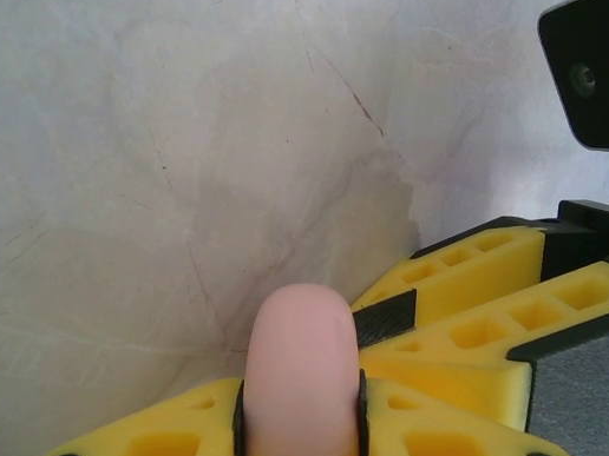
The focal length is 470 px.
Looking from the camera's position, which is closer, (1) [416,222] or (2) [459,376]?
(2) [459,376]

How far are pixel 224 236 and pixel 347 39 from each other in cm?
5.6

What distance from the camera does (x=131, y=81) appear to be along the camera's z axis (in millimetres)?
77

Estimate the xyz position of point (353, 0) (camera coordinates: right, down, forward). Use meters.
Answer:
(0.012, -0.054, 0.110)

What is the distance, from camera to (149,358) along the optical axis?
90 mm

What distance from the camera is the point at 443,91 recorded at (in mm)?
147

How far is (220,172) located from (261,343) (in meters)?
0.035

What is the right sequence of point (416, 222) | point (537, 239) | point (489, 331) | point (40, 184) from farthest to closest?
point (416, 222) > point (537, 239) > point (489, 331) > point (40, 184)

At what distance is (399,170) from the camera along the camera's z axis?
138mm

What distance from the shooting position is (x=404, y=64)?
13.0 centimetres

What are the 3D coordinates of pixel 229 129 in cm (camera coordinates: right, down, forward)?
(-1.5, -2.0, 9.3)

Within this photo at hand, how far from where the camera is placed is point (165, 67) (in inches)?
3.18

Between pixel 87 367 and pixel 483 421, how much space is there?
0.219 ft

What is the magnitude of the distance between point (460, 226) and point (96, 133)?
13.6cm

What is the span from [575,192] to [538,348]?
0.727 ft

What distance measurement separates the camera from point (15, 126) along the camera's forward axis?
0.217 ft

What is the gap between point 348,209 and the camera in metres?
0.124

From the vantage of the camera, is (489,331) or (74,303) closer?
(74,303)

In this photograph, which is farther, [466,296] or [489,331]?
[466,296]

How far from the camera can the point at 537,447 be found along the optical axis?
64mm

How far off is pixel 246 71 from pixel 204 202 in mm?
28

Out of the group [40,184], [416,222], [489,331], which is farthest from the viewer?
[416,222]

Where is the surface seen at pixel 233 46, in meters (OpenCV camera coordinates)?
(-0.014, -0.035, 0.090)
